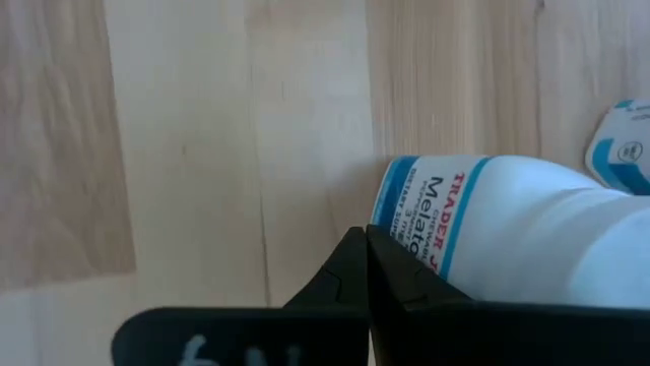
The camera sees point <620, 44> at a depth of 5.7 inches.
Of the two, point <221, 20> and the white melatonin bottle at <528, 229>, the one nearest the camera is the white melatonin bottle at <528, 229>.
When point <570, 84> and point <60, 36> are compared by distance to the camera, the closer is point <60, 36>.
